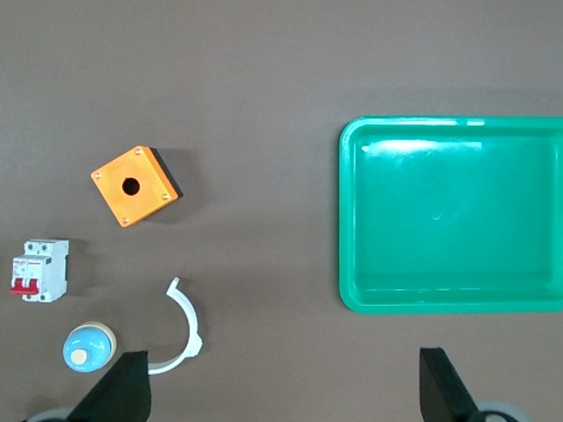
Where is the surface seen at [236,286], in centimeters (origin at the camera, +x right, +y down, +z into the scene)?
(-6.1, 10.3, 64.4)

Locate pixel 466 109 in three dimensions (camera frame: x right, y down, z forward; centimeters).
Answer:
(25.4, -13.9, 60.7)

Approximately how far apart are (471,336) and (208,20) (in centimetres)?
56.7

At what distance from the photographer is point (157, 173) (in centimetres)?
57.3

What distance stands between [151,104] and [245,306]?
0.303 metres

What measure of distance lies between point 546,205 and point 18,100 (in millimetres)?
738

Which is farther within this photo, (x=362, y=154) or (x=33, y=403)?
(x=33, y=403)

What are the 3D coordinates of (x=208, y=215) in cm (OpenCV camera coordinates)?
(-9.9, 0.5, 63.7)

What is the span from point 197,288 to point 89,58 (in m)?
0.343

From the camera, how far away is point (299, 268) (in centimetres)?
63.8

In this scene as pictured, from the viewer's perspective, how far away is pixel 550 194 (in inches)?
24.08

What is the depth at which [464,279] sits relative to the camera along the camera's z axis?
2.063ft

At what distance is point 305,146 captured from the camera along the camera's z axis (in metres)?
0.622

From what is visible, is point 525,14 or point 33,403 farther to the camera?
point 33,403

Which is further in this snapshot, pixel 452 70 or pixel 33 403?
pixel 33 403

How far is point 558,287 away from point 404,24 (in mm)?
419

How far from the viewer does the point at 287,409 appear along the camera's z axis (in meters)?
0.657

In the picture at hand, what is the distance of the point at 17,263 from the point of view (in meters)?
0.588

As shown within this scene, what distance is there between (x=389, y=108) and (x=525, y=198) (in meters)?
0.229

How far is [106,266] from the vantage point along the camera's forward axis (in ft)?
2.129

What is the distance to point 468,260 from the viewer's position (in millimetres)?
626
